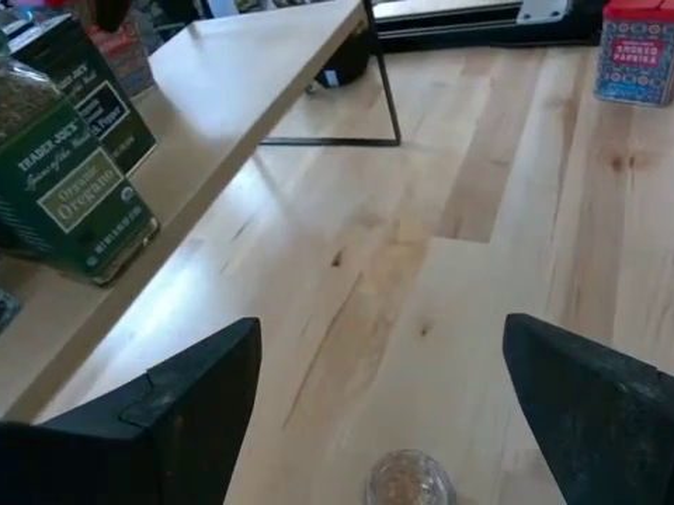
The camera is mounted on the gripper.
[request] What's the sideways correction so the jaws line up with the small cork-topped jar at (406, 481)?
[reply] Estimate: 0.8 in right.
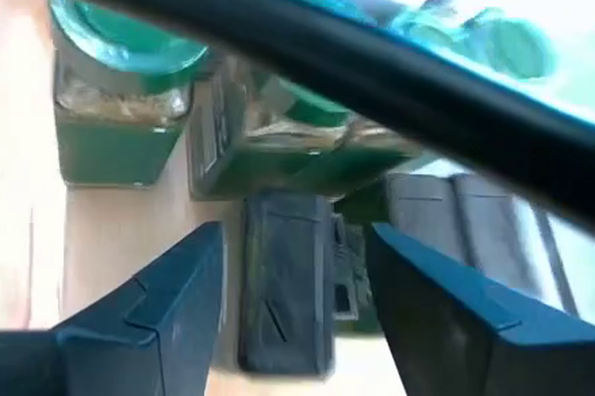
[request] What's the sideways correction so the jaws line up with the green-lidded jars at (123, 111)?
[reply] Estimate: 2.0 in left.
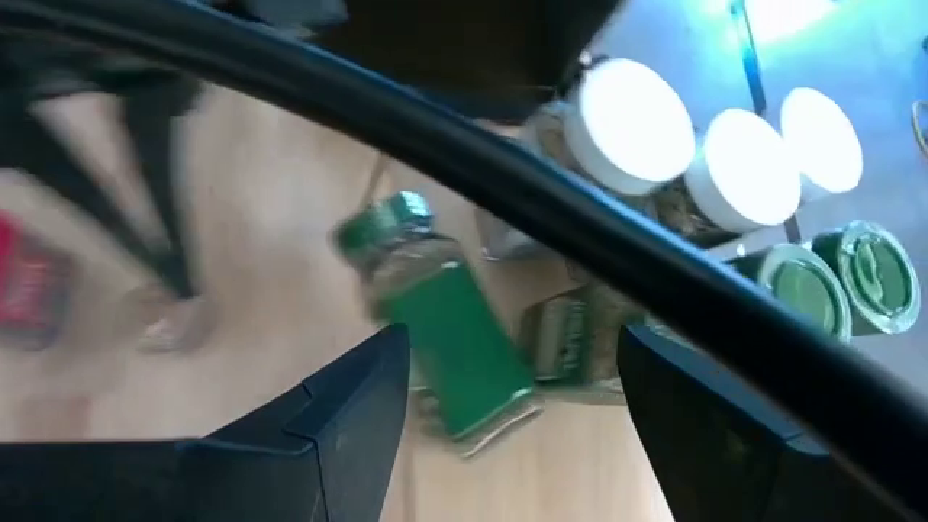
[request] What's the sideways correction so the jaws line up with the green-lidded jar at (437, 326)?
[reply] Estimate: 0.9 in left.
